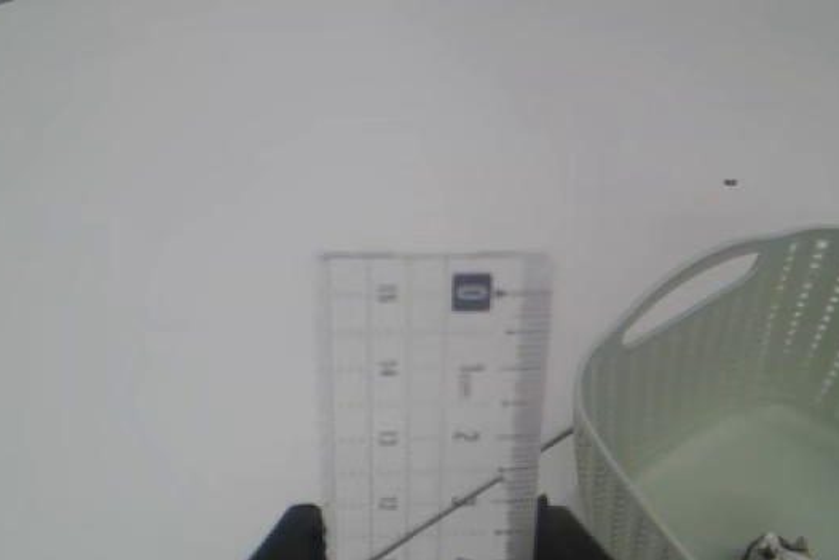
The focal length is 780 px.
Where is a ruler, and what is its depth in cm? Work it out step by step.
Pixel: (433, 342)
Edge pixels: (327, 509), (533, 509)
Apparent size = 533 - 327 = 206 px
Physical size ~ 3.1 cm
Depth = focal length * physical size / apparent size = 780 * 3.1 / 206 = 11.7 cm
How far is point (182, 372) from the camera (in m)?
0.387
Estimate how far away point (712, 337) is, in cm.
31.1
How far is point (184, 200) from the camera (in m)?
0.467
